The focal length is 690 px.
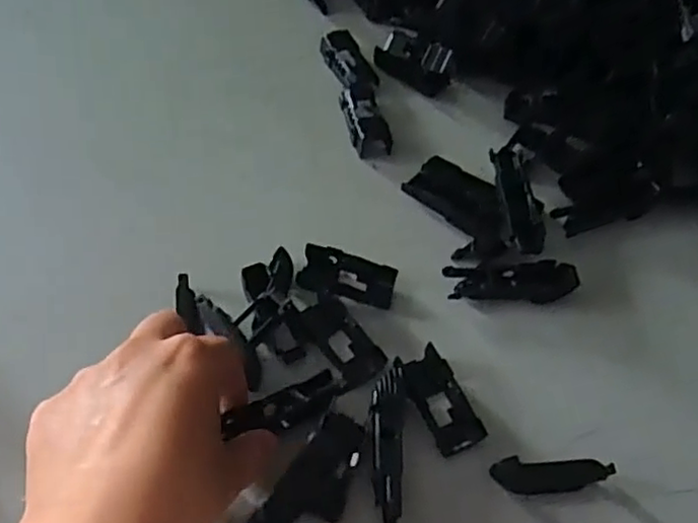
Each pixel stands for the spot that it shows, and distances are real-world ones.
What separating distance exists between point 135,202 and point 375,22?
9.29 inches

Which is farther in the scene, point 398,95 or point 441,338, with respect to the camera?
point 398,95

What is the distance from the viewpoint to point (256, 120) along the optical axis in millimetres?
471

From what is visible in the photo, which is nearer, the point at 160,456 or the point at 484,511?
the point at 160,456

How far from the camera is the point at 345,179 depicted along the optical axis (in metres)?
0.434

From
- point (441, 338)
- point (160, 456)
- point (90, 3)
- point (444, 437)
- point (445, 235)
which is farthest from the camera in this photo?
point (90, 3)

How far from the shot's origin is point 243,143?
0.461 m

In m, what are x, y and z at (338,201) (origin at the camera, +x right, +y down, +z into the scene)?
(-0.007, -0.038, 0.426)

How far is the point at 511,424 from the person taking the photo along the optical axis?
1.135 feet

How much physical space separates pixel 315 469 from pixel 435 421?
0.216 feet

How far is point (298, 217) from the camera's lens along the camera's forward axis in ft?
1.386

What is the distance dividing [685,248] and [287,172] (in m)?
0.251

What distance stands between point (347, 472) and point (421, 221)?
0.161 m

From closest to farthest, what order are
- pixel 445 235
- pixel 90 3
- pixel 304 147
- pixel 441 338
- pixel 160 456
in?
1. pixel 160 456
2. pixel 441 338
3. pixel 445 235
4. pixel 304 147
5. pixel 90 3

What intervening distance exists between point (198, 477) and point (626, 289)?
29.0 cm

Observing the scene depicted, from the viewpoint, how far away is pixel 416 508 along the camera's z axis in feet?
1.038

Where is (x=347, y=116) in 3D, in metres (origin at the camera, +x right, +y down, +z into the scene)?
(-0.001, -0.097, 0.456)

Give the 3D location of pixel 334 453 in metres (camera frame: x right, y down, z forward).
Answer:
(-0.007, 0.090, 0.321)

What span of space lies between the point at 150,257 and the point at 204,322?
90 mm

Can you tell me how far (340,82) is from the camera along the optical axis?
0.473 m

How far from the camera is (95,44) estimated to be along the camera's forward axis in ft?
1.658

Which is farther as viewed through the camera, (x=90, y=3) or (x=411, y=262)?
(x=90, y=3)

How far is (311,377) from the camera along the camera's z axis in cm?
34.5
